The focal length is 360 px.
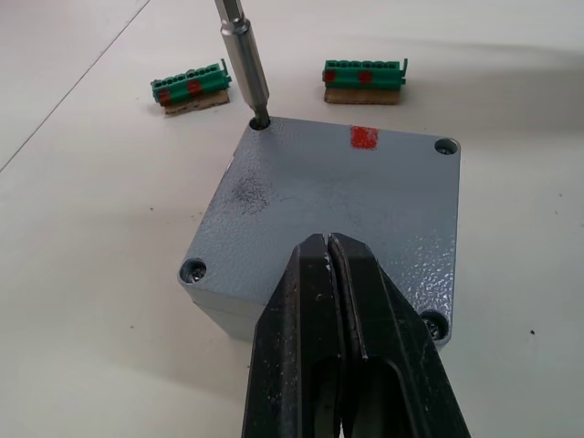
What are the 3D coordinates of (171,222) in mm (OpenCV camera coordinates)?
(-61, 2, 179)

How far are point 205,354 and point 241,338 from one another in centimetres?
1.7

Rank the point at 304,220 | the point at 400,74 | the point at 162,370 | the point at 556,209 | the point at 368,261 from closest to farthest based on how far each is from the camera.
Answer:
the point at 368,261 → the point at 304,220 → the point at 162,370 → the point at 556,209 → the point at 400,74

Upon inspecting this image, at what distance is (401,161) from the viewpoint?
11.6 cm

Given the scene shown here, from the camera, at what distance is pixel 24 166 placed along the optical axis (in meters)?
0.210

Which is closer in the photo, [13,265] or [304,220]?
[304,220]

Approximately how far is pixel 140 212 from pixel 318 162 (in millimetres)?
110

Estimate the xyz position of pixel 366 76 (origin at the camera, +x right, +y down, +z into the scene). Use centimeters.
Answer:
(4.2, -8.2, 20.6)

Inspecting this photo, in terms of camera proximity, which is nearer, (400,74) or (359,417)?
(359,417)

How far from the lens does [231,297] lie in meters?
0.096

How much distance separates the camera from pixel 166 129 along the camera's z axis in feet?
0.711

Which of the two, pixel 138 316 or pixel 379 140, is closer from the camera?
pixel 379 140

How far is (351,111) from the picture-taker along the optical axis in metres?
0.212

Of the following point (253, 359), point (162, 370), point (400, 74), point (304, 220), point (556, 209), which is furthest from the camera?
point (400, 74)

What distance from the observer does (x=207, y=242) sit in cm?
10.5

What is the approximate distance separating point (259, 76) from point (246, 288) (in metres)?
0.067

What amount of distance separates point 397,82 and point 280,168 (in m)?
0.125

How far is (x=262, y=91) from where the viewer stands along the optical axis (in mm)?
119

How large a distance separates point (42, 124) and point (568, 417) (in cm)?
30.8

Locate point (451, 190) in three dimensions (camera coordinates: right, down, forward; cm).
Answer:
(4.8, -0.8, 10.9)

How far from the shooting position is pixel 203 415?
13.2 cm

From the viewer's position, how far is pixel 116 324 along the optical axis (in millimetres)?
153

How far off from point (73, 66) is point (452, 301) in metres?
0.296
